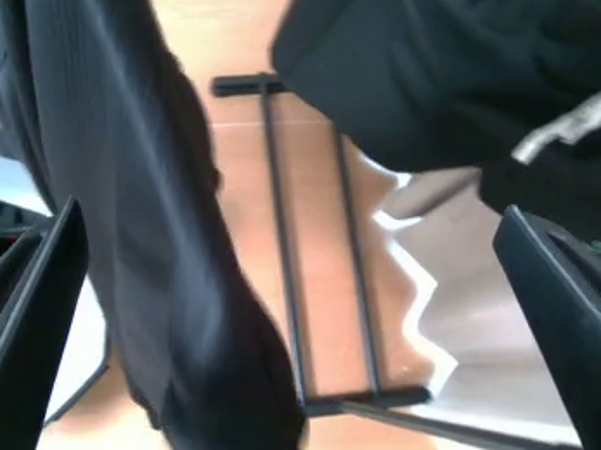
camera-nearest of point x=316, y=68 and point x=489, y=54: point x=489, y=54
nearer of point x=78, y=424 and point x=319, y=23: point x=319, y=23
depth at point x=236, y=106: 1.255 m
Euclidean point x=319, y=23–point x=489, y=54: 0.219 m
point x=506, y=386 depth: 1.015 m
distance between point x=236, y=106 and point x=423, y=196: 0.455 m
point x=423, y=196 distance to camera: 1.143 m
